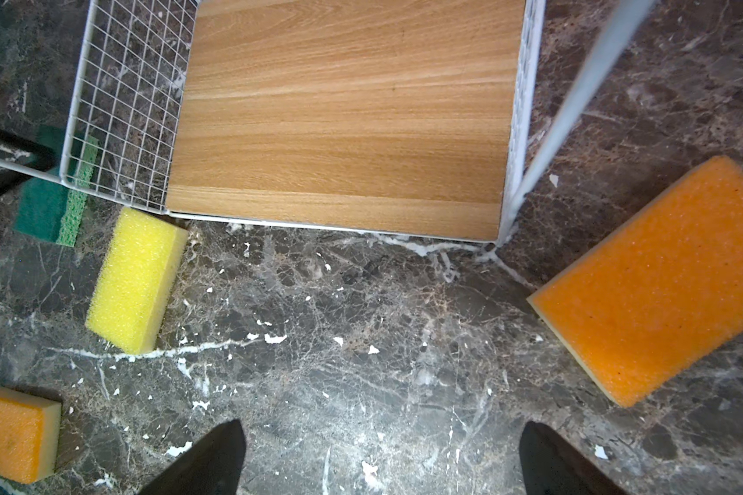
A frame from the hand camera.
Operator: The orange rectangular foam sponge seen at 699,265 — left of the gripper or not? (yes/no)
Robot: no
Operator: what sideways move puts the gripper in line with the yellow sponge seen at 130,298, in inches?
Robot: left 8.8 in
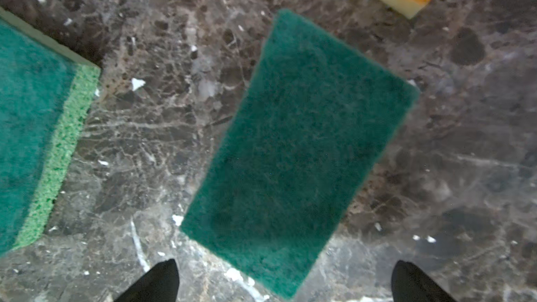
Operator: The dark green scouring sponge seen at 324,108 — left of the gripper or not? (yes/no)
Robot: no
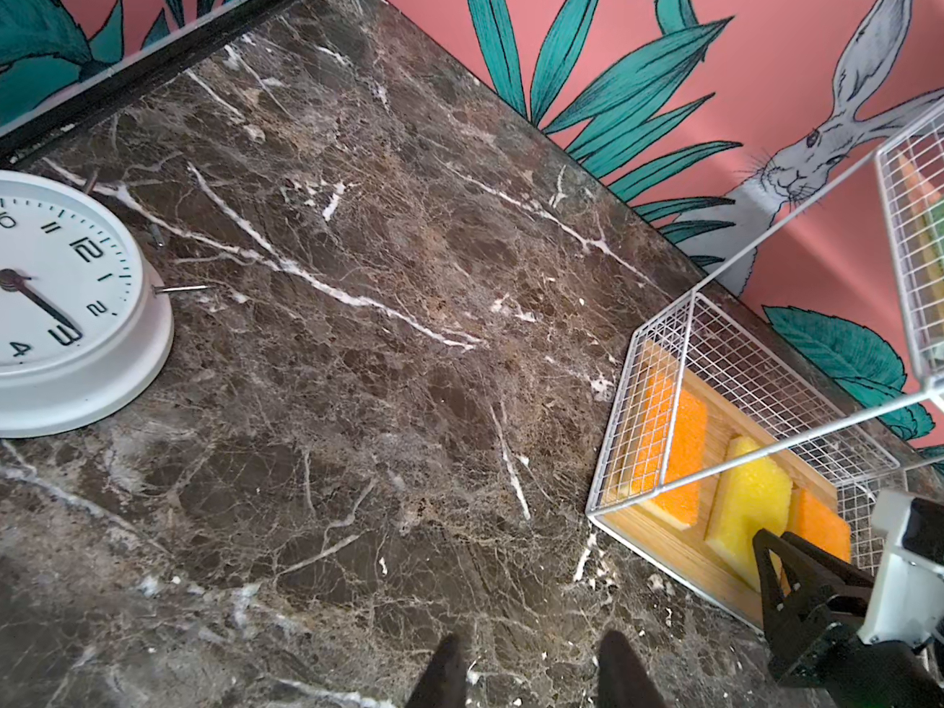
Operator: The white clock — left of the gripper or not? (yes/no)
Robot: yes
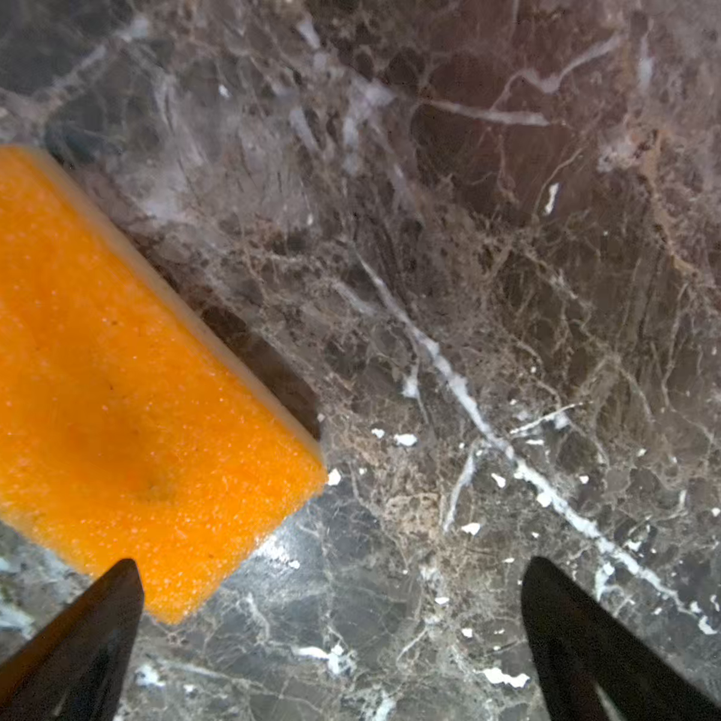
Operator: The orange sponge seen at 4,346 — left of the gripper or not? (yes/no)
Robot: yes
